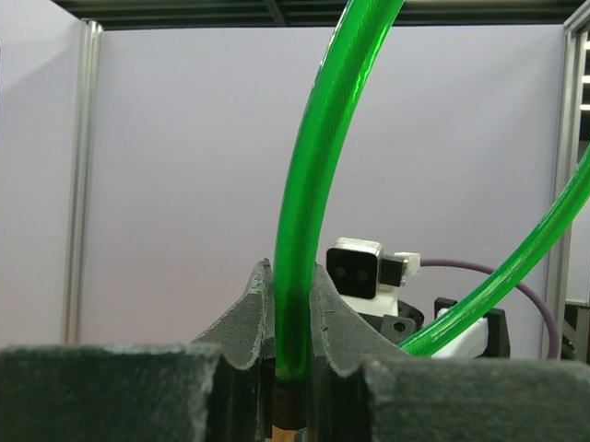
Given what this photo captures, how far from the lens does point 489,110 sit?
75.7 centimetres

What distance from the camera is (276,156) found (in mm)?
845

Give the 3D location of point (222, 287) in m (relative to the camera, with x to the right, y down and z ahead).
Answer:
(-0.158, 0.146, 0.872)

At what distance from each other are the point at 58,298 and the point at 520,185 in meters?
1.003

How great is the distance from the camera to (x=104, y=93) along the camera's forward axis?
36.31 inches

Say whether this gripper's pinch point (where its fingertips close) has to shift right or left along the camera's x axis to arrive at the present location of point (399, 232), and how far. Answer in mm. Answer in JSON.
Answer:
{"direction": "right", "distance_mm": 208}

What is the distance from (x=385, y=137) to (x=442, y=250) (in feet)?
0.814

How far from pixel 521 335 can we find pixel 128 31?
1.054 m

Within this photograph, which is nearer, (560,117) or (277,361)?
(277,361)

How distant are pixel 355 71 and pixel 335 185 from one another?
722 mm

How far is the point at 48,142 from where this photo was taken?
843mm

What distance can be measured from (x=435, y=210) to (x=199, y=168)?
19.85 inches

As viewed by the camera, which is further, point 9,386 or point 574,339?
point 574,339

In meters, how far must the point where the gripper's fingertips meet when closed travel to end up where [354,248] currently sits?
0.161

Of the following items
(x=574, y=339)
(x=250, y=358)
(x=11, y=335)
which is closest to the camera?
(x=250, y=358)

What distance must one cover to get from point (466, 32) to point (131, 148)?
74.6 centimetres

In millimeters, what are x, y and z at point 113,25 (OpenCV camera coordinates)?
(-1444, -1562, 3180)

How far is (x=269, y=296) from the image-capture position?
11.2cm

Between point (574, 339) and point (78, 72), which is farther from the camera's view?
point (574, 339)

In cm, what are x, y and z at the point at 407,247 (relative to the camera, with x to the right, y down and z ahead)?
(22.2, 5.2, 78.9)

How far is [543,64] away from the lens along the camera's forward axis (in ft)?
2.423

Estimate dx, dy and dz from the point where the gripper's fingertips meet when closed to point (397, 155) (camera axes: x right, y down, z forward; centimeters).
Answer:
(20.4, -15.0, 64.2)

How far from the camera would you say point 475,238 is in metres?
0.764

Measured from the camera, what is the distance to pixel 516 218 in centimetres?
74.9

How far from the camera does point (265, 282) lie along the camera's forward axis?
122 millimetres

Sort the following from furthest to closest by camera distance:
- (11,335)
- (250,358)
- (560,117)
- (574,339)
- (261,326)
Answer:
(574,339) > (11,335) > (560,117) > (261,326) > (250,358)

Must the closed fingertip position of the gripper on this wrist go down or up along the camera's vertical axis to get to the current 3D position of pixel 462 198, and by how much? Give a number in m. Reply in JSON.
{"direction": "up", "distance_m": 0.062}
